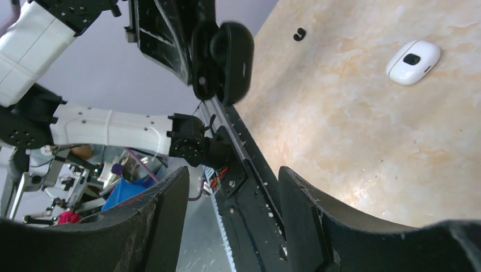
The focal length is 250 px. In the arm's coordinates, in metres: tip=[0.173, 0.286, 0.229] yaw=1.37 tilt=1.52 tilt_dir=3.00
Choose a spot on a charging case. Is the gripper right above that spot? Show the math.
Charging case: pixel (414, 59)
Going straight down, the gripper lands at: (387, 233)
Error right in the picture ≈ 0.104 m
Error up in the picture ≈ 0.170 m
Picture right, in the arm's axes = (cos(yaw), sin(yaw)) = (cos(1.37), sin(1.37)) = (0.199, 0.980)
Picture up, in the arm's axes = (-sin(yaw), cos(yaw)) = (-0.980, 0.199)
Move = error right × picture right + error up × picture up = 0.104 × (0.199, 0.980) + 0.170 × (-0.980, 0.199) = (-0.146, 0.136) m
Goal = tip + move = (0.173, 0.286) + (-0.146, 0.136) = (0.027, 0.422) m
Distance to move = √((-0.146)² + 0.136²) = 0.200 m
Lined up (within 0.02 m)? 0.200 ≥ 0.02, so no
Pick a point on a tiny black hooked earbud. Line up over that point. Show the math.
Tiny black hooked earbud: pixel (299, 36)
Going straight down, the gripper lands at: (387, 233)
Error right in the picture ≈ -0.033 m
Error up in the picture ≈ 0.395 m
Picture right, in the arm's axes = (cos(yaw), sin(yaw)) = (cos(1.37), sin(1.37)) = (0.199, 0.980)
Picture up, in the arm's axes = (-sin(yaw), cos(yaw)) = (-0.980, 0.199)
Move = error right × picture right + error up × picture up = -0.033 × (0.199, 0.980) + 0.395 × (-0.980, 0.199) = (-0.394, 0.046) m
Goal = tip + move = (0.173, 0.286) + (-0.394, 0.046) = (-0.221, 0.332) m
Distance to move = √((-0.394)² + 0.046²) = 0.397 m
Lined up already (within 0.02 m)? 0.397 ≥ 0.02, so no
